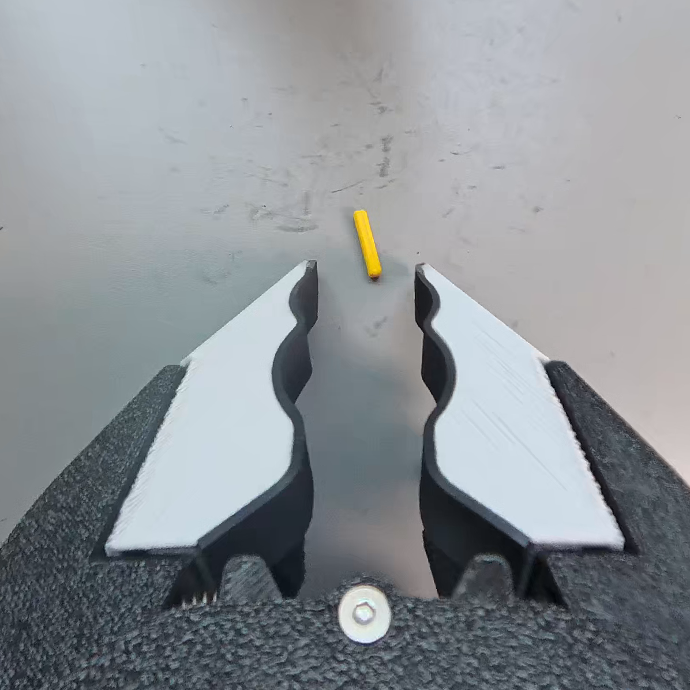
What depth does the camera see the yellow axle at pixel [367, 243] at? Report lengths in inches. 6.0 in from the camera.
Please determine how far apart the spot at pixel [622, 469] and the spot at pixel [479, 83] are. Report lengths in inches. Somewhere around 6.1 in.
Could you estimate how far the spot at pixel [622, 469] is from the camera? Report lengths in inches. Somewhere near 2.8 in.
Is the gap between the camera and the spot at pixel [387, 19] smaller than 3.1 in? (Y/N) N
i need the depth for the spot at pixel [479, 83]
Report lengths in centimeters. Depth: 17.0 cm.
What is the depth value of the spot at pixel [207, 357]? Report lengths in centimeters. Roughly 9.8 cm from the viewpoint.
